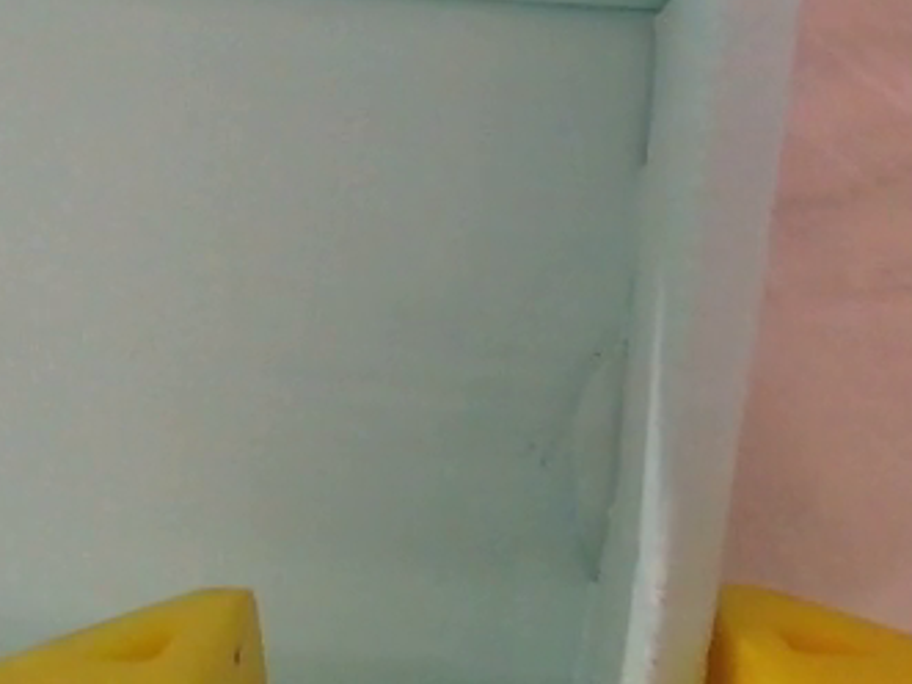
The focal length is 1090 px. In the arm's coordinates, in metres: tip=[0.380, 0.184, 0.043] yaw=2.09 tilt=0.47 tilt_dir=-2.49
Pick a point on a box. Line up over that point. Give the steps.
Box: at (188, 31)
Spot straight below the gripper: (488, 547)
Error right in the picture: about -0.032 m
Error up in the picture: about 0.059 m
Picture right, in the arm's axes = (cos(yaw), sin(yaw)) = (cos(2.09), sin(2.09)) = (-0.496, 0.868)
Picture up, in the arm's axes = (-sin(yaw), cos(yaw)) = (-0.868, -0.496)
Move = error right * picture right + error up * picture up = -0.032 * (-0.496, 0.868) + 0.059 * (-0.868, -0.496) = (-0.035, -0.057) m
Goal = tip + move = (0.380, 0.184) + (-0.035, -0.057) = (0.345, 0.127) m
Distance to move = sqrt((-0.035)^2 + (-0.057)^2) = 0.067 m
Already lined up (within 0.02 m)? 0.067 >= 0.02, so no
